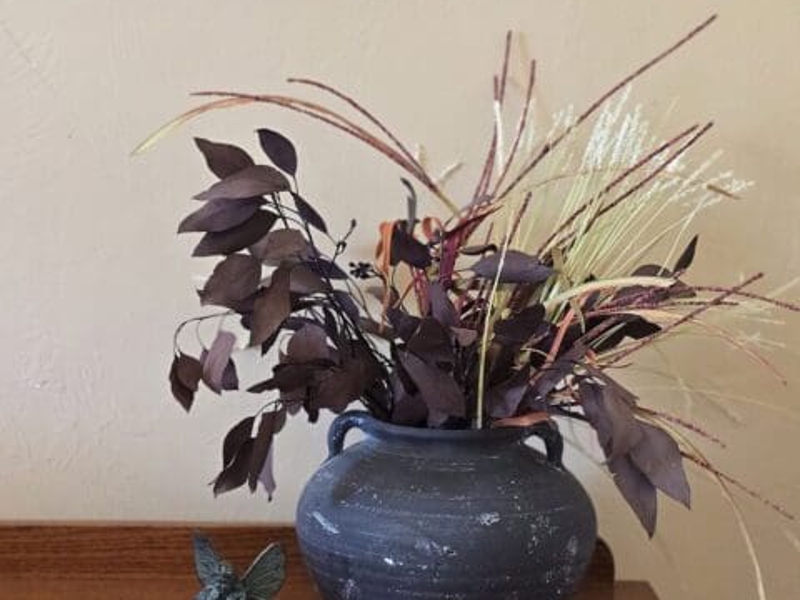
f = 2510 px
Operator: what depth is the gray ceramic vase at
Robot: 1.99m
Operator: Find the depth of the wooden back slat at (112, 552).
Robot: 2.23m
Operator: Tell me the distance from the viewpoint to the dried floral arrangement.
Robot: 2.14m
